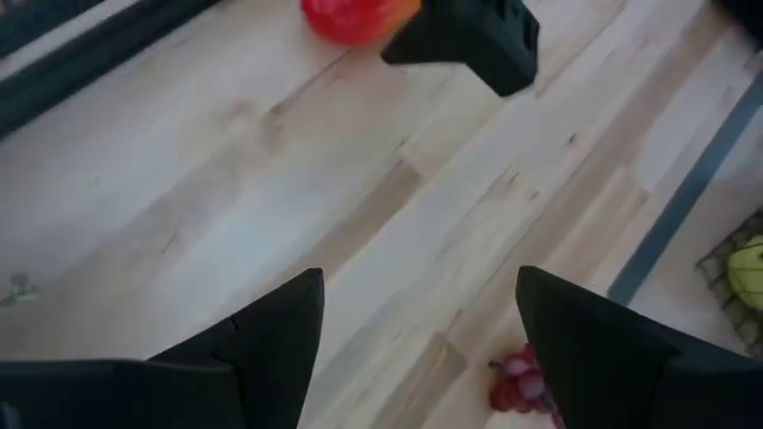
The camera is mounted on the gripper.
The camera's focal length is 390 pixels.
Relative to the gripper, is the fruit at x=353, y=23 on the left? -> Yes
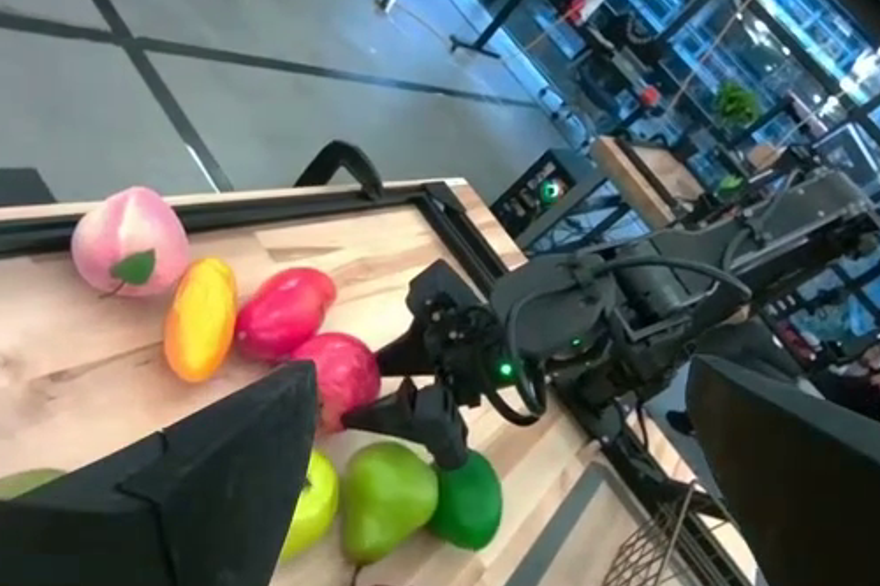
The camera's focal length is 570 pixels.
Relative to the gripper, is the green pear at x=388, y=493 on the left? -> Yes
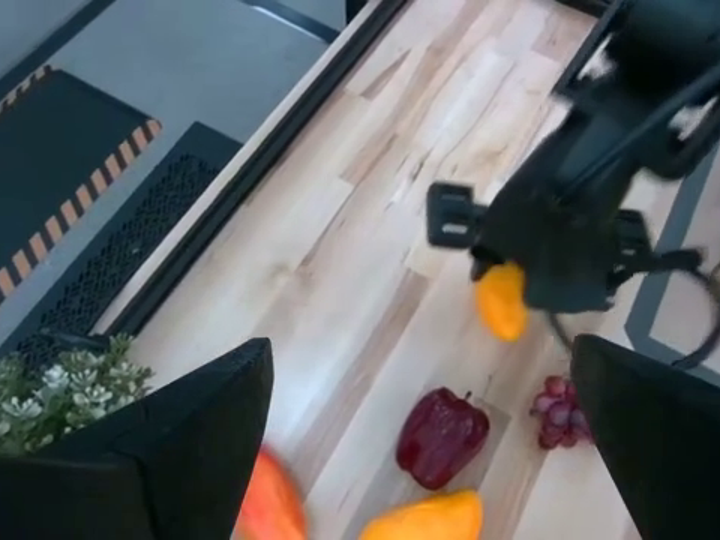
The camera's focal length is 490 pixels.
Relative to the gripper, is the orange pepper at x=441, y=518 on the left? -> No
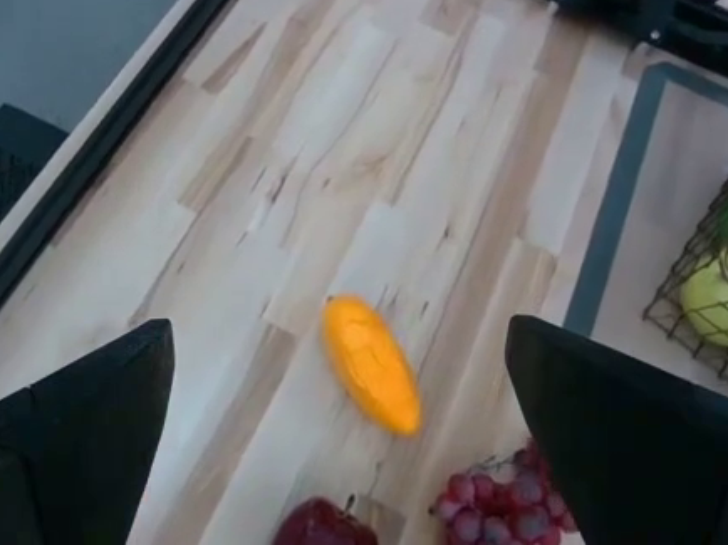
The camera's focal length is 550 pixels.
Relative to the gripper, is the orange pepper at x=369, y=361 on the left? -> No
